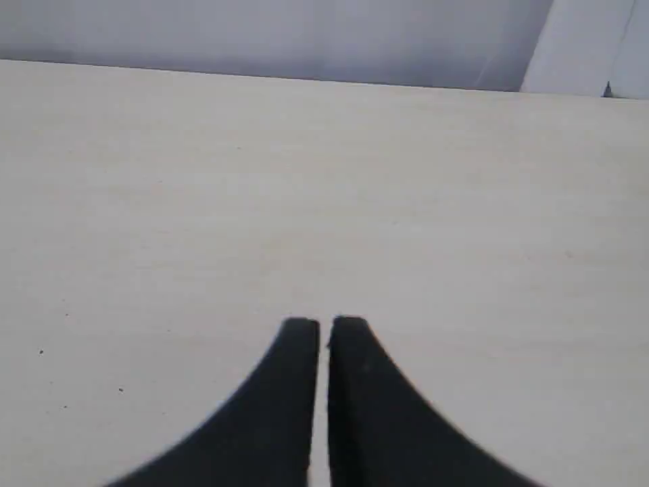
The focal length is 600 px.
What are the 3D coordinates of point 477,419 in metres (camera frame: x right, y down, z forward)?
(0.081, 0.092, 0.324)

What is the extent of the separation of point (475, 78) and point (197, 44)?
33.2cm

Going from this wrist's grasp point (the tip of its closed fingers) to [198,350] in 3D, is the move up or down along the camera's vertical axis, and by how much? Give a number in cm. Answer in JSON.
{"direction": "down", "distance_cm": 3.7}

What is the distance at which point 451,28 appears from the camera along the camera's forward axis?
69.3cm

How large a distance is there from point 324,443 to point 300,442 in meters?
0.044

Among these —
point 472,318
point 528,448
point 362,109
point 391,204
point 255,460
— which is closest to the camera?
point 255,460

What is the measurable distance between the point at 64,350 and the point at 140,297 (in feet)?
0.182

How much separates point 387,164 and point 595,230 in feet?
0.589

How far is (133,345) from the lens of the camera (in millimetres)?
342

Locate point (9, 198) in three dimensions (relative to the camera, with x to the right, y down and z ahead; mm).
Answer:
(-234, -33, 446)

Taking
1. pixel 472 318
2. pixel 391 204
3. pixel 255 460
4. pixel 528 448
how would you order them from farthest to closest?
pixel 391 204, pixel 472 318, pixel 528 448, pixel 255 460

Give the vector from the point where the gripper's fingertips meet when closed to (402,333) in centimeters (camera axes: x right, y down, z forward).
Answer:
(4.7, 3.1, 25.0)

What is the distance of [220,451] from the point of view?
2.73 inches

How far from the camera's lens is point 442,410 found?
0.327 meters

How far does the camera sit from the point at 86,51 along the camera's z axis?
69.0 centimetres

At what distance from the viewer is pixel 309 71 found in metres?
0.719

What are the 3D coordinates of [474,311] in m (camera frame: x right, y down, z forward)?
(0.097, 0.044, 0.394)

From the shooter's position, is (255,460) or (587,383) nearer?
(255,460)

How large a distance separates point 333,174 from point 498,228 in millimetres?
145

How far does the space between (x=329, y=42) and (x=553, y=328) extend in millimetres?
444

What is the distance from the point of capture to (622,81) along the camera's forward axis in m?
0.723

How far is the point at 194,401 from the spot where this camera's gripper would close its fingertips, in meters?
0.214

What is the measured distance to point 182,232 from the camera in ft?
1.421

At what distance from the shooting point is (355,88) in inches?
27.19

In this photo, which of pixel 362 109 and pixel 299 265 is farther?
pixel 362 109

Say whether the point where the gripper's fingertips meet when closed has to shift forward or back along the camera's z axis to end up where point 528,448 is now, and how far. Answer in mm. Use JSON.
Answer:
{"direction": "forward", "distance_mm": 191}

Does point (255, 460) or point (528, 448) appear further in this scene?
point (528, 448)
